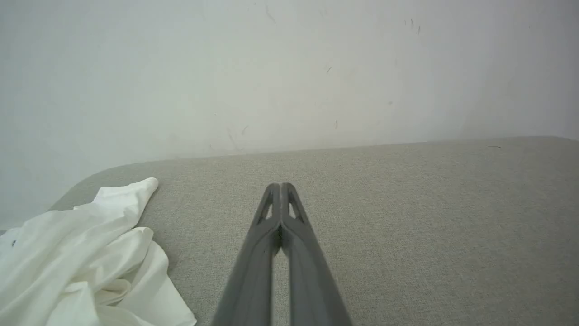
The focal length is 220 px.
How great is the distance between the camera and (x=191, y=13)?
1.339ft

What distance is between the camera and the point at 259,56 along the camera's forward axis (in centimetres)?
45.8

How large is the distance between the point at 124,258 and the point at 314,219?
198 millimetres

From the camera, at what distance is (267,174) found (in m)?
0.37

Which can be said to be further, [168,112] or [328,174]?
[168,112]

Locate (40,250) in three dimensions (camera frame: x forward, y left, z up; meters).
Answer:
(0.179, 0.211, -0.079)

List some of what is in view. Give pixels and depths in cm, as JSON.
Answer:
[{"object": "garment", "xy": [85, 262], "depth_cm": 18.1}]

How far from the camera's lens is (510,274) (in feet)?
0.66

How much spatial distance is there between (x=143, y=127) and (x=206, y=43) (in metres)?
0.26

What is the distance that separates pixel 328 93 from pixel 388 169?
236mm

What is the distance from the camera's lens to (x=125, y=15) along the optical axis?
1.319 feet

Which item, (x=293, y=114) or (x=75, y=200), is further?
(x=293, y=114)

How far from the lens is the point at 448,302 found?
0.19 meters

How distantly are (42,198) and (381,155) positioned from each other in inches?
37.47

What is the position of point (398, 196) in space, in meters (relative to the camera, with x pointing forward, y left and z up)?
(0.300, -0.150, -0.051)

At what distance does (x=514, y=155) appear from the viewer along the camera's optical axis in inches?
15.42

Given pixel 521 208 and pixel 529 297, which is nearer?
pixel 529 297

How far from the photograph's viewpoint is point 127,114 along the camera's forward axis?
51.3 cm
